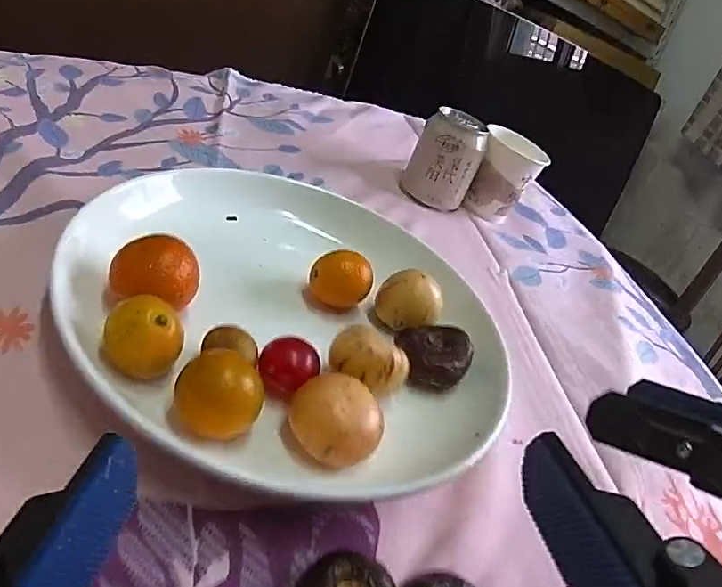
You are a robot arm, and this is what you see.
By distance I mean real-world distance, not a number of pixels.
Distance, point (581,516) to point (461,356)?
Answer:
about 0.218 m
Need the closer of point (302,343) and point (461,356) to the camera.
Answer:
point (302,343)
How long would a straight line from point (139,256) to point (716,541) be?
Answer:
about 0.403 m
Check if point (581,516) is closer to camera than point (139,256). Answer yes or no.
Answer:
yes
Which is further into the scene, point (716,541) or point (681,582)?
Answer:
point (716,541)
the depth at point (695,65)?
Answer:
about 1.379 m
